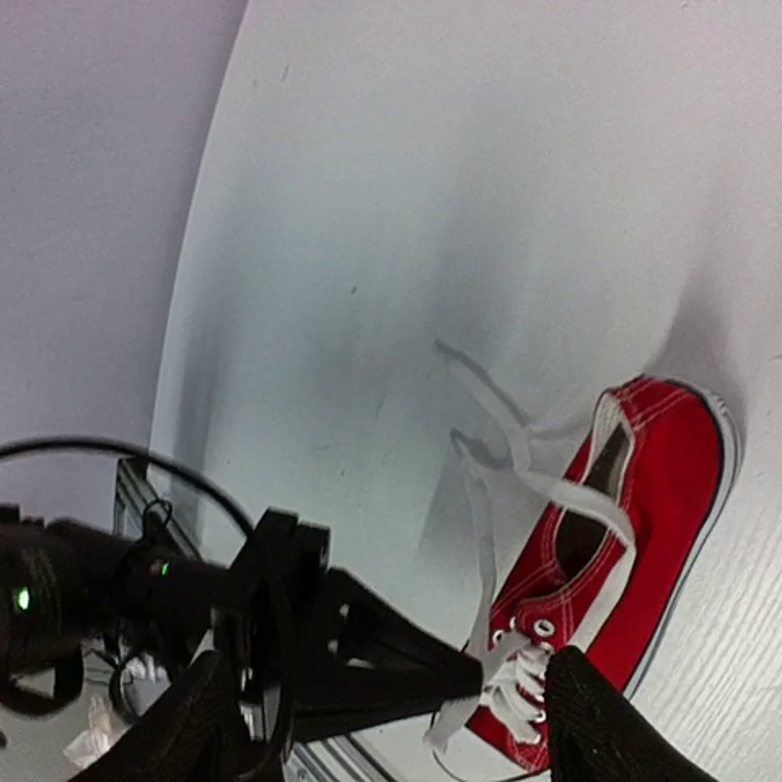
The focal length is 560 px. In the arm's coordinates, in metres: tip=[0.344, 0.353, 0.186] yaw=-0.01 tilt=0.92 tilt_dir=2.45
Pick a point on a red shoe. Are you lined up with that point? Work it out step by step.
Red shoe: at (595, 579)
Going straight down, the gripper lands at: (403, 672)
Error right in the picture ≈ -0.025 m (measured parallel to the ground, though from here the point appears right of the landing spot)
Error up in the picture ≈ -0.015 m (measured parallel to the ground, though from here the point appears above the landing spot)
Picture right, in the arm's axes = (cos(yaw), sin(yaw)) = (cos(-0.01), sin(-0.01)) = (1.000, -0.010)
Picture up, in the arm's axes = (-sin(yaw), cos(yaw)) = (0.010, 1.000)
Move = error right × picture right + error up × picture up = -0.025 × (1.000, -0.010) + (-0.015) × (0.010, 1.000) = (-0.025, -0.015) m
Goal = tip + move = (0.344, 0.353) + (-0.025, -0.015) = (0.319, 0.338) m
Distance to move = √((-0.025)² + (-0.015)²) = 0.029 m
Lined up (within 0.02 m)? 0.029 ≥ 0.02, so no
